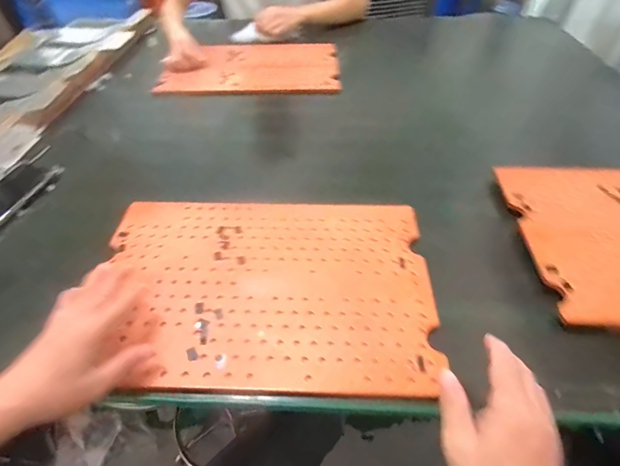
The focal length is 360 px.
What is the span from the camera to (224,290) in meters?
0.451

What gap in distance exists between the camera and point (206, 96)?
795mm

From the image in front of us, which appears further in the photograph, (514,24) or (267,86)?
(514,24)

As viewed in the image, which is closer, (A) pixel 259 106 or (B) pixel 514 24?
(A) pixel 259 106

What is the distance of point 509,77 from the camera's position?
2.156 metres

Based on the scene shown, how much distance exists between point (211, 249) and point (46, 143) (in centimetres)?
46.8

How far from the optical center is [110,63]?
96.4cm

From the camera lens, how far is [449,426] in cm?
28.1

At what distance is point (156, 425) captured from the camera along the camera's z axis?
3.394 ft

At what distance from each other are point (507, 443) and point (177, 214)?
48.0 centimetres

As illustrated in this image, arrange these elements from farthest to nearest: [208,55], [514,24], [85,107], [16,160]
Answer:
[514,24]
[208,55]
[85,107]
[16,160]

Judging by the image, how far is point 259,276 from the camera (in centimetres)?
46.0

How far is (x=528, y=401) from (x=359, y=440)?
99.0 centimetres

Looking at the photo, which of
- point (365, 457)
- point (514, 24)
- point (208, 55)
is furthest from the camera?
point (514, 24)

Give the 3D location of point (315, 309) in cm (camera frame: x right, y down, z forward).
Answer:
(0.7, 9.2, 43.0)

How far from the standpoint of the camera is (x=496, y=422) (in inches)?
10.55

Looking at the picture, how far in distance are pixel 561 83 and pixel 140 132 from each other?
2.067 m

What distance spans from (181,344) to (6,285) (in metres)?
0.264

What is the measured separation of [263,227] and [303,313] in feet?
0.509

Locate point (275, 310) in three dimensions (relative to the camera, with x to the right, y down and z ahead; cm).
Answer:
(-4.2, 9.2, 42.8)

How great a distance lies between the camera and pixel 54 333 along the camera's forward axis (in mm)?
344

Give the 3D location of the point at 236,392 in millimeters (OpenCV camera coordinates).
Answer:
(-75, 162, 365)

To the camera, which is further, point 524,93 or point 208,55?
point 524,93
